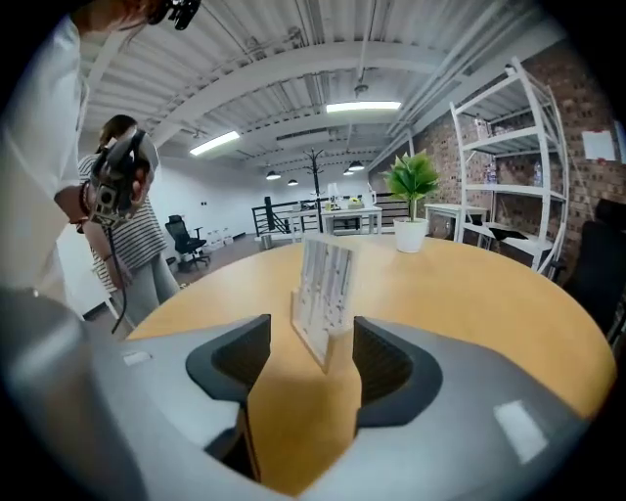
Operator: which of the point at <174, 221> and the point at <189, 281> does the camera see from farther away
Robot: The point at <174, 221>
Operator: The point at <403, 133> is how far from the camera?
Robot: 2.90 m
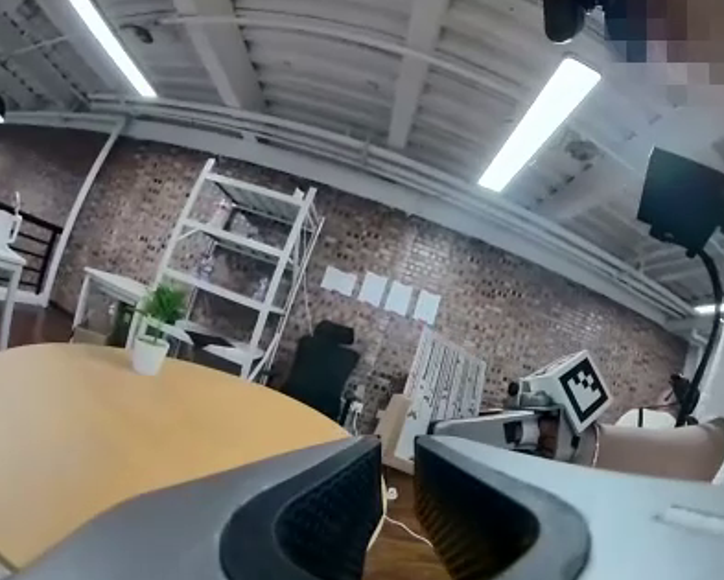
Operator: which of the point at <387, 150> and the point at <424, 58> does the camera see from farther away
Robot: The point at <387, 150>
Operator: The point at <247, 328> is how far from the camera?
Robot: 2.63 m
